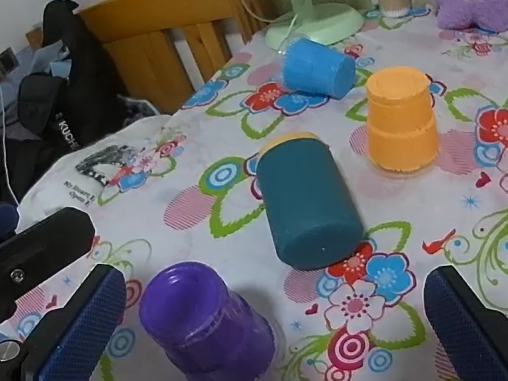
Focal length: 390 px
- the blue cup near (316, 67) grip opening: 59 mm
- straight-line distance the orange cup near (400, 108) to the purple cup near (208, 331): 215 mm
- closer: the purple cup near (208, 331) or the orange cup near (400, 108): the purple cup
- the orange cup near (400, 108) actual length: 91 mm
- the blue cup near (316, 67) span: 88 mm
